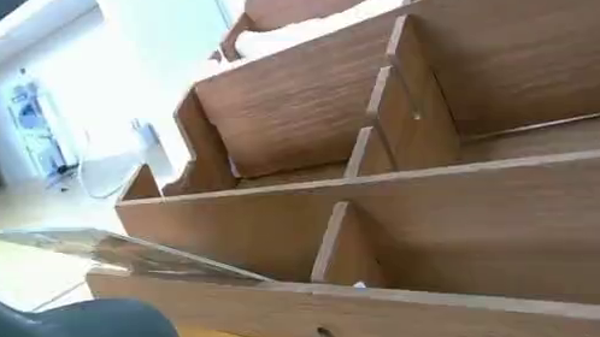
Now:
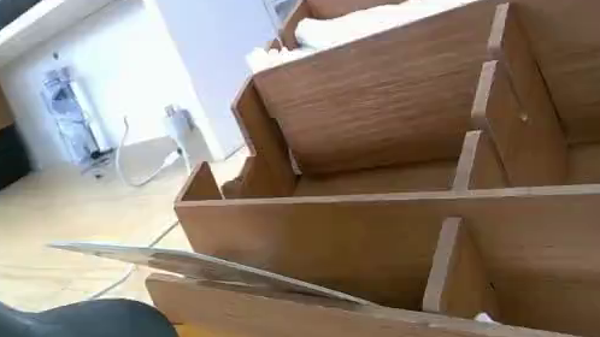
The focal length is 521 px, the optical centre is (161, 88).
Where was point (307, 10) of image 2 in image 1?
[246, 23]
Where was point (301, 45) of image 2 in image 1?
[241, 56]
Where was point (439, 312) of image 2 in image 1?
[324, 282]
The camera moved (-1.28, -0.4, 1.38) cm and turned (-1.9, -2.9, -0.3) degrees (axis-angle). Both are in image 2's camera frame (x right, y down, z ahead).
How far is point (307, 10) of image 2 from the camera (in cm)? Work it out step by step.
Same point in image 1: (246, 23)
Lens distortion: small
Without the rotation = (246, 23) rotated by (1.9, 2.9, 0.3) degrees = (274, 5)
Parallax in x = 274 - 307 = -33 px
Pixels from centre = 274 - 161 = 113 px
Depth = (focal length * move right - pixels from centre * move ahead) / parallax = (521 * (-1.28) - 113 * 1.38) / (-33) = (-666.88 - 155.94) / (-33) = -822.82 / (-33) = 24.9 cm
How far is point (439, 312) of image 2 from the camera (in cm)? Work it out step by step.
Same point in image 1: (324, 282)
Lens distortion: small
Without the rotation = (324, 282) rotated by (1.9, 2.9, 0.3) degrees = (350, 267)
Parallax in x = 350 - 439 = -89 px
Pixels from centre = 350 - 161 = 189 px
Depth = (focal length * move right - pixels from centre * move ahead) / parallax = (521 * (-1.28) - 189 * 1.38) / (-89) = (-666.88 - 260.82) / (-89) = -927.7 / (-89) = 10.4 cm
